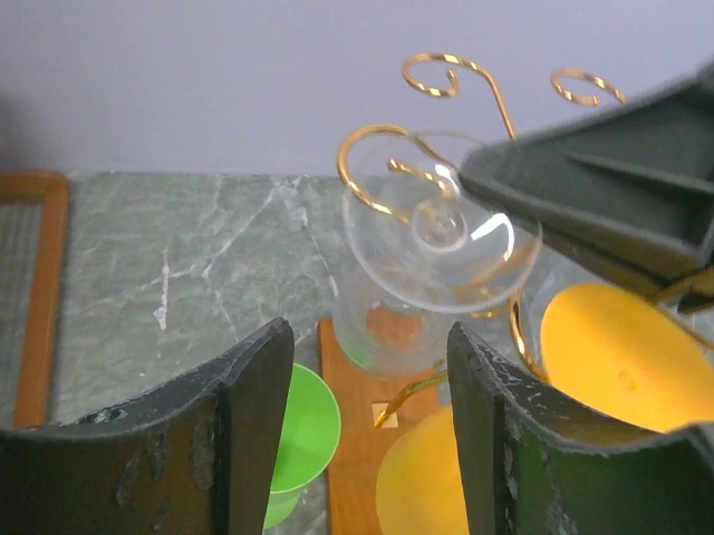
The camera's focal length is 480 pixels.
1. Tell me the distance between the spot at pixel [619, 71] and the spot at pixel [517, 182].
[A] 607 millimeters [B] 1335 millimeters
[A] 607 millimeters
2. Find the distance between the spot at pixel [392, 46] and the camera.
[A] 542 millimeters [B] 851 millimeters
[A] 542 millimeters
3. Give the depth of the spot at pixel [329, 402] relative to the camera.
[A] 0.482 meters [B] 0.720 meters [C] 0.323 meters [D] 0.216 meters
[C] 0.323 meters
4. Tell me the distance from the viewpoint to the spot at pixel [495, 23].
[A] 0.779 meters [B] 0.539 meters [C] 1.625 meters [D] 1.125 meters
[B] 0.539 meters
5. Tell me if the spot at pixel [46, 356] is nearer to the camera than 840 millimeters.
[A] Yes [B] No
[A] Yes
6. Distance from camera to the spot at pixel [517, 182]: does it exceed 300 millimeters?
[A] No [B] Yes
[A] No
